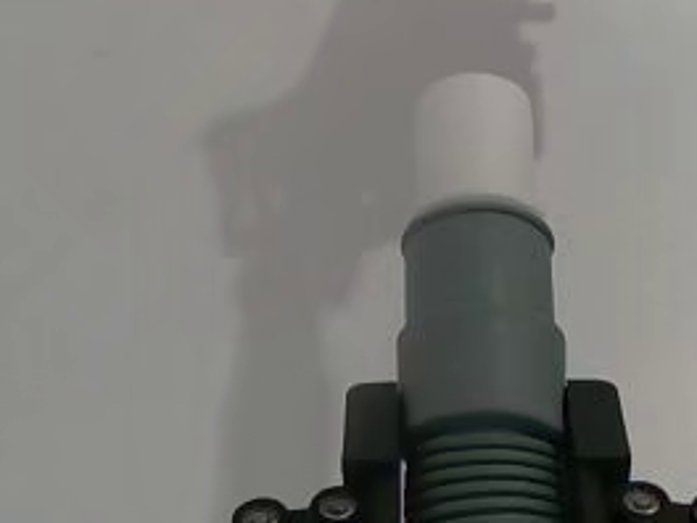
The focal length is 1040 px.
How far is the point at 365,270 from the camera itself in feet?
1.126

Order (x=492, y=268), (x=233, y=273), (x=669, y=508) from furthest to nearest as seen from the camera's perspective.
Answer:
(x=233, y=273), (x=492, y=268), (x=669, y=508)

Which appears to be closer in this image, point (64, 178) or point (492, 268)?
point (492, 268)

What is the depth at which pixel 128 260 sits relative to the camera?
349 millimetres

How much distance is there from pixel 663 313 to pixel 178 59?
0.205 m

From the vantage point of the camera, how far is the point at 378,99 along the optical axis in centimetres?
38.5

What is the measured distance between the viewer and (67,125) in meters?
0.387

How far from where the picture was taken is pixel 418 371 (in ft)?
0.573

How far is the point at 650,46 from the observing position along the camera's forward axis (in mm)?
387

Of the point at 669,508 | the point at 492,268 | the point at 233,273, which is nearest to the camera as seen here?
the point at 669,508

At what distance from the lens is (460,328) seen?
0.174m

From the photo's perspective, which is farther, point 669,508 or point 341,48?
point 341,48

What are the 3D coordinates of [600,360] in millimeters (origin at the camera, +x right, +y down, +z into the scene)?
(78, 31, 316)

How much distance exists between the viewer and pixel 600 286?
0.331 m

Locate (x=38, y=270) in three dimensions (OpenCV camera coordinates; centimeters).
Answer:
(-10.0, 0.3, 34.7)

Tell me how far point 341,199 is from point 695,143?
0.414ft

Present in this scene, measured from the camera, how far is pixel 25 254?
0.351 meters

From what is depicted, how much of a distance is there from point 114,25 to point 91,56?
19 mm

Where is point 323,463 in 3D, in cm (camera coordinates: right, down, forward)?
(-0.7, 5.9, 30.2)

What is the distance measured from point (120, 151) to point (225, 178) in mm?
40

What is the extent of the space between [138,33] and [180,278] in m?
0.120

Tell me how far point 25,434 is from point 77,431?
1.5cm

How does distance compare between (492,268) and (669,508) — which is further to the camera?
(492,268)
